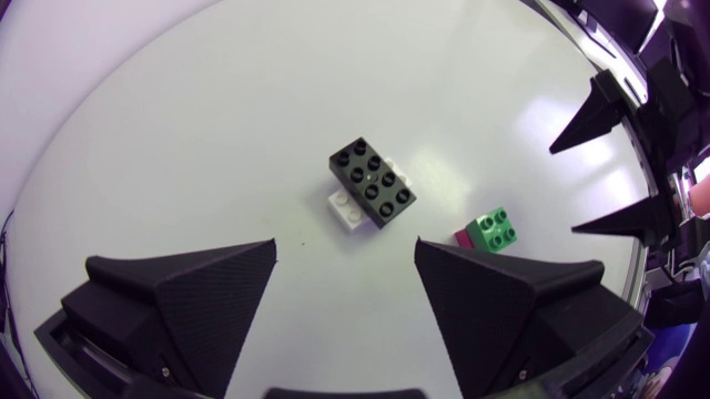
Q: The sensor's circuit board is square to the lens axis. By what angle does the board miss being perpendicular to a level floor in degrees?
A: 71°.
